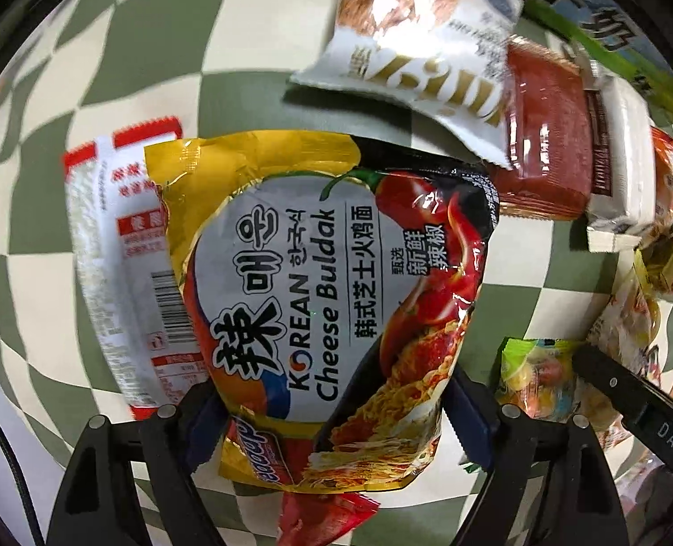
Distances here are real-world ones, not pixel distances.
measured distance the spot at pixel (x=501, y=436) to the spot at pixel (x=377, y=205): 88 millimetres
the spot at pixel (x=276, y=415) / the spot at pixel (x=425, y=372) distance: 57 millimetres
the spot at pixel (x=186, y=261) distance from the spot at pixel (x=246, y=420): 65 millimetres
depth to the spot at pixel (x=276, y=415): 91 millimetres
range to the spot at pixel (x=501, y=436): 67 millimetres
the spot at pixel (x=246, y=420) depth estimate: 93 millimetres
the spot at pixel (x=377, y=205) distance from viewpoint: 79 millimetres
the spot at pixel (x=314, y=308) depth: 84 millimetres
